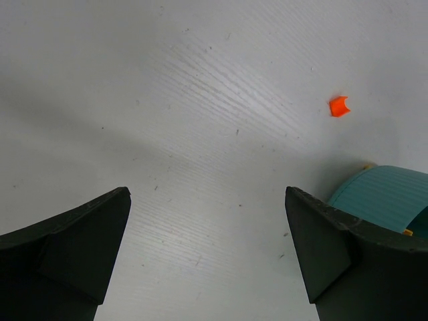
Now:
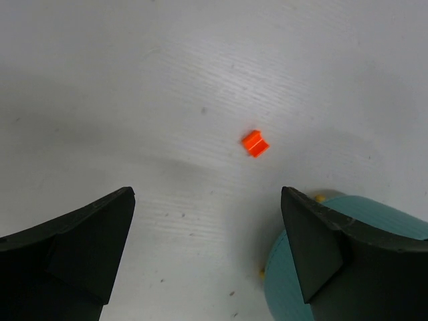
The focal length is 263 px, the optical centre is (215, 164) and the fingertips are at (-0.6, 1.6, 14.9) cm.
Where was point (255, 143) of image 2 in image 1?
[338, 107]
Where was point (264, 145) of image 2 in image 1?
[345, 110]
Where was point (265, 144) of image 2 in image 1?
[346, 109]
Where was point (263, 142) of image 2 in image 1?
[345, 107]
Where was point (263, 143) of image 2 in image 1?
[345, 108]
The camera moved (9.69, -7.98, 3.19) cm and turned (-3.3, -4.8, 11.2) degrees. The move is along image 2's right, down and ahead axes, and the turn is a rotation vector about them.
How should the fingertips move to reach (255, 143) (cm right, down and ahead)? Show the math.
Match in image 1: (338, 107)
Lens distortion: small
Without the rotation = (338, 107) rotated by (3.3, 4.8, -11.2) degrees = (352, 62)
Disparity in x = 352 − 255 = 97 px
Pixels from centre = 352 − 215 = 137 px
Depth = (focal length × move right − pixels from centre × move ahead) ÷ disparity = (263 × 9.69 − 137 × 3.19) ÷ 97 = (2548.47 − 437.03) ÷ 97 = 2111.44 ÷ 97 = 21.8 cm
Right of the camera = (x − centre x) × depth ÷ focal length = (255 − 215) × 21.8 ÷ 263 = 3.3 cm
Down from the camera = (y − centre y) × depth ÷ focal length = (143 − 164) × 21.8 ÷ 263 = -1.7 cm
From the fingertips = (right, down, depth) − fingertips = (3.3, -1.7, 21.8) − (-0.6, 1.6, 14.9) = (3.9, -3.3, 6.9) cm
Is that point where the fingertips would close? no
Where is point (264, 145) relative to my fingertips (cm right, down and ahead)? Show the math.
Match in image 1: (345, 110)
Lens distortion: small
Without the rotation = (345, 110) rotated by (3.3, 4.8, -11.2) degrees = (360, 63)
Disparity in x = 360 − 264 = 96 px
Pixels from centre = 360 − 215 = 145 px
Depth = (focal length × move right − pixels from centre × move ahead) ÷ disparity = (263 × 9.69 − 145 × 3.19) ÷ 96 = (2548.47 − 462.55) ÷ 96 = 2085.92 ÷ 96 = 21.7 cm
Right of the camera = (x − centre x) × depth ÷ focal length = (264 − 215) × 21.7 ÷ 263 = 4.0 cm
Down from the camera = (y − centre y) × depth ÷ focal length = (145 − 164) × 21.7 ÷ 263 = -1.6 cm
From the fingertips = (right, down, depth) − fingertips = (4.0, -1.6, 21.7) − (-0.6, 1.6, 14.9) = (4.6, -3.2, 6.8) cm
Is that point where the fingertips would close? no
